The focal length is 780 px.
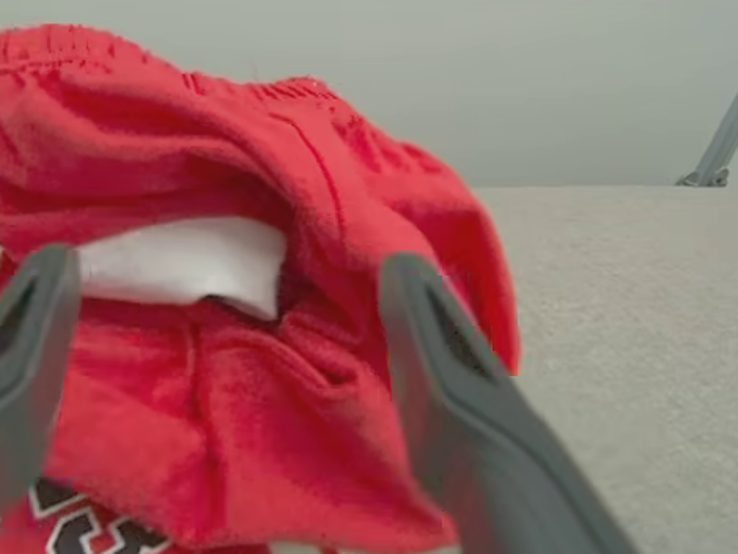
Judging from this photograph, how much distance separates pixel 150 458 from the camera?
0.485 feet

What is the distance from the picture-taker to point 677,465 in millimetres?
315

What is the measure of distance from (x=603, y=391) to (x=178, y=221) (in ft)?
0.76

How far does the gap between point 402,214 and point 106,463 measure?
8.4 cm

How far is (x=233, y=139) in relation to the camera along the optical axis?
158 mm

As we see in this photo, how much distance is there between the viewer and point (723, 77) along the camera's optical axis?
1.14 meters

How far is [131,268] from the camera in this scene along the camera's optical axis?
0.527 ft

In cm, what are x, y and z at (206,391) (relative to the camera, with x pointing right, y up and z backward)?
(-3.4, -2.4, -16.2)

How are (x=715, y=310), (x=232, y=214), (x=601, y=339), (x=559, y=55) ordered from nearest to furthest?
(x=232, y=214), (x=601, y=339), (x=715, y=310), (x=559, y=55)

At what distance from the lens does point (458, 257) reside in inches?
7.44

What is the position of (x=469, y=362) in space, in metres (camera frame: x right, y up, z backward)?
(0.011, -0.010, -0.090)

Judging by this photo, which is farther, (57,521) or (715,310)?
(715,310)

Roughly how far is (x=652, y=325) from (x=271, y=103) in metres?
0.30

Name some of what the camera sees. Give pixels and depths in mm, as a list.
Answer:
- clothing (211, 444): 157 mm

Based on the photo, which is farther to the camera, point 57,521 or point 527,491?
point 57,521

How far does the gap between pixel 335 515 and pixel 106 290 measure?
0.222 ft

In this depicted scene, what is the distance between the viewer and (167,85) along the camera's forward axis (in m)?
0.15

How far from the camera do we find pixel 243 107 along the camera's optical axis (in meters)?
0.16
